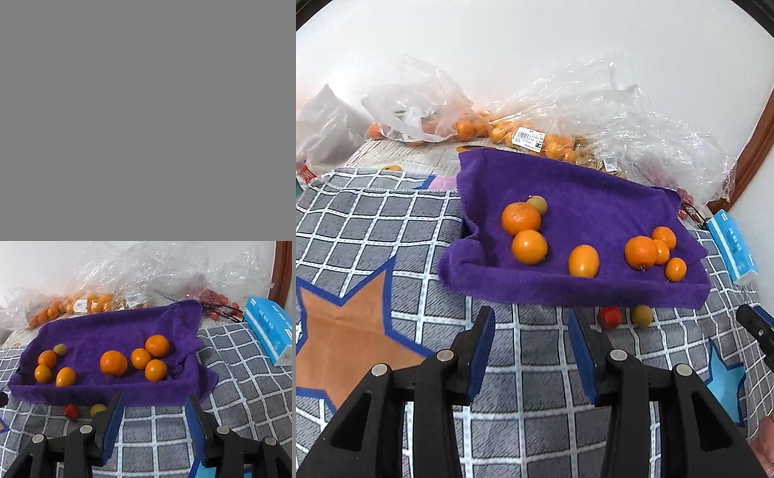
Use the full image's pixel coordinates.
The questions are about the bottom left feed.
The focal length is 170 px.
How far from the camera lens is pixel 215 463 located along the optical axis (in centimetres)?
6.2

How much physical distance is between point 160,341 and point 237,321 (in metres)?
0.206

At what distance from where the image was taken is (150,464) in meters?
0.166

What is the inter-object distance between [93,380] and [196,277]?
0.294 metres

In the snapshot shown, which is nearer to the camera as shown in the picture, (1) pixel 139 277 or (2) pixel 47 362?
(2) pixel 47 362

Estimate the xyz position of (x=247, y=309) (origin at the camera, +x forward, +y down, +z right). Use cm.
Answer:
(30.6, -11.0, 22.5)

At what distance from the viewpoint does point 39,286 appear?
1.572 ft

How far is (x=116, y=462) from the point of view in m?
0.170

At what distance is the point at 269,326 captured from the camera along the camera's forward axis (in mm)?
236

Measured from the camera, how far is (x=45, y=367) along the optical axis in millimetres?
264

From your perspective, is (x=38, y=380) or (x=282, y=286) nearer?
(x=38, y=380)

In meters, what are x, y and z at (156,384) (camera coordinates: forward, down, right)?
(0.209, 0.031, 0.013)

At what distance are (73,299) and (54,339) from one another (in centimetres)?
15.9

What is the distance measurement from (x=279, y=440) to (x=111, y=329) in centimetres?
38.0

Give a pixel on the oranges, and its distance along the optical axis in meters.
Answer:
(113, 363), 0.243 meters

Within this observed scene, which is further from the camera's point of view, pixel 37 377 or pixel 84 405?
pixel 37 377

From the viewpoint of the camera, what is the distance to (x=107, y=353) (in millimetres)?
249

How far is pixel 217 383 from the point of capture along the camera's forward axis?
231 mm
